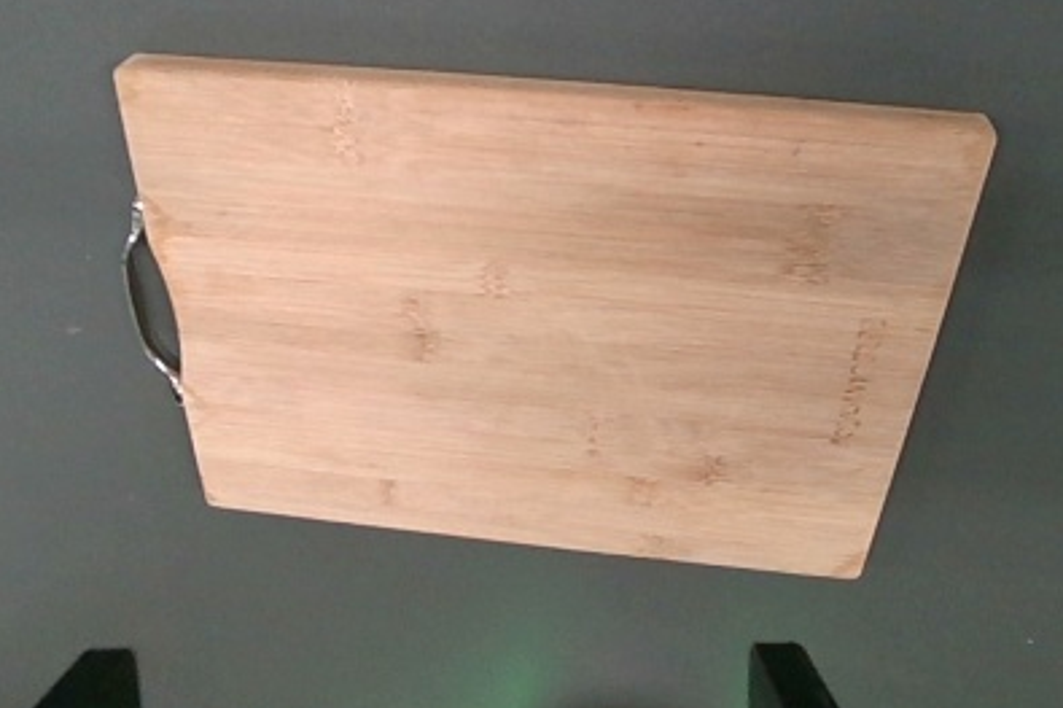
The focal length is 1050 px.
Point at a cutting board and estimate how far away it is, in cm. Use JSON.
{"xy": [491, 308], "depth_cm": 44.0}
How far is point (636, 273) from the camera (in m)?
0.420
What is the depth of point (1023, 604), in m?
0.516
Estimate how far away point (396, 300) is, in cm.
44.5
